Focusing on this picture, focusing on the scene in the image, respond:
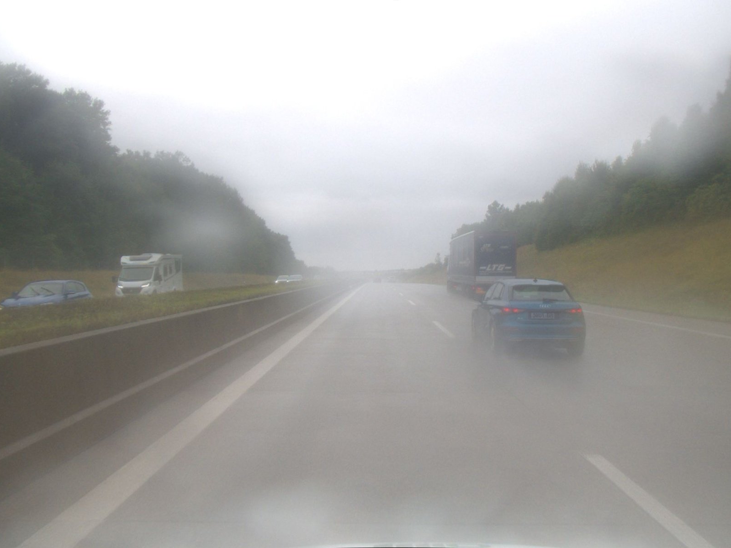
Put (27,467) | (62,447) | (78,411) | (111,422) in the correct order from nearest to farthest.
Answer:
(27,467), (62,447), (78,411), (111,422)

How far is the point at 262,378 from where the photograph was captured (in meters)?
10.9

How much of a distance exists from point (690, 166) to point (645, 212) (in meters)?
10.4

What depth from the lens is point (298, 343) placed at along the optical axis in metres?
15.9

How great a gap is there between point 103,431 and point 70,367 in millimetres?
642

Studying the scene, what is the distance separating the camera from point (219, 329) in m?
11.7

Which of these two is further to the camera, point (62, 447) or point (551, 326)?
point (551, 326)

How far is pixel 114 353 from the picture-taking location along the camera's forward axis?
7376mm

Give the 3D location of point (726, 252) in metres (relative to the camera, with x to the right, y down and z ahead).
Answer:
(21.38, -1.23, 42.99)

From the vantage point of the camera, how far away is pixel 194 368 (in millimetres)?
9929

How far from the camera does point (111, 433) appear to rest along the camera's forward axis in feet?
22.5

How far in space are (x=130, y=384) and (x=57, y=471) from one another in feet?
6.88

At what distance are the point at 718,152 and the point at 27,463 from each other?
210 ft

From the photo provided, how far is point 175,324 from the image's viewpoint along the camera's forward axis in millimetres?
9547

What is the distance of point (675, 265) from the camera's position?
45516 millimetres

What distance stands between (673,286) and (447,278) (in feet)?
41.4

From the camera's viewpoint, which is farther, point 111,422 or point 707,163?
point 707,163

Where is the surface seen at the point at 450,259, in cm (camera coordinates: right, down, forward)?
(503, -82, 4341)

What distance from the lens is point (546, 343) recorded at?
11966mm

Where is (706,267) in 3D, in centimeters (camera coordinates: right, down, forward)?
(1891, -34, 4027)

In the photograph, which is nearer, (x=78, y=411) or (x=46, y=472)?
(x=46, y=472)

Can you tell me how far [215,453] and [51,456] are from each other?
1296 mm

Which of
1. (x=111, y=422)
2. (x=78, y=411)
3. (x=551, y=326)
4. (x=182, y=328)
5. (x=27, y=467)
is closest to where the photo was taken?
(x=27, y=467)
